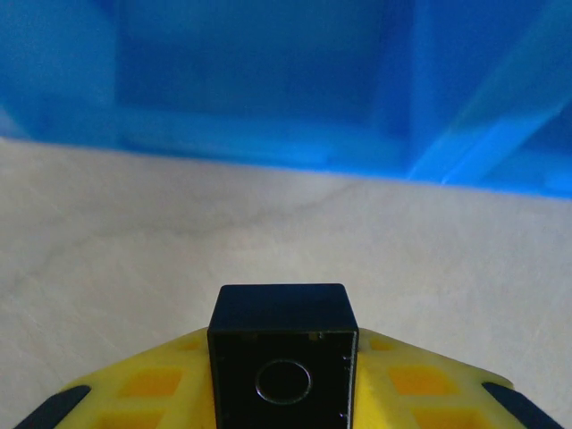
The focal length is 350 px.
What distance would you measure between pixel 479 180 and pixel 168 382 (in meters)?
0.121

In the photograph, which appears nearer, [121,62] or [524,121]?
[524,121]

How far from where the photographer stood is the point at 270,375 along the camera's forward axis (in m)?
0.077

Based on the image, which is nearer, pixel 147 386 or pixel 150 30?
pixel 147 386

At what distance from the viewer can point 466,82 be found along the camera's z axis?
0.095 m

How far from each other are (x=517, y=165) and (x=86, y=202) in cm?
19.2

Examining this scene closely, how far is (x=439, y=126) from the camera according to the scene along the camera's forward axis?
0.351 ft

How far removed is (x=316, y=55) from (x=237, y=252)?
0.346 feet

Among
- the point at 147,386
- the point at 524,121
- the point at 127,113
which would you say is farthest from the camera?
the point at 127,113

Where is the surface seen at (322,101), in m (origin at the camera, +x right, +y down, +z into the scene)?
(0.020, -0.056, 0.170)

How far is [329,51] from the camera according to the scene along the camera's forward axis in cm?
16.8

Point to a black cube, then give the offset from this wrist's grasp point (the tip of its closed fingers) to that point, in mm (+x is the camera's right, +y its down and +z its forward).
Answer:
(283, 344), offset (0, -8, -20)

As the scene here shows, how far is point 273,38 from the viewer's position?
0.167 meters

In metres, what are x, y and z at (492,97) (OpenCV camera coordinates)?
(0.055, -0.030, 0.090)

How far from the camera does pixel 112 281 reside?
0.600 ft

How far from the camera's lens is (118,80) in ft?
0.528

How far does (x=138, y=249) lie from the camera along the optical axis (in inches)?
7.14

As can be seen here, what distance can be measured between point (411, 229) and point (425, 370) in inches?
4.91
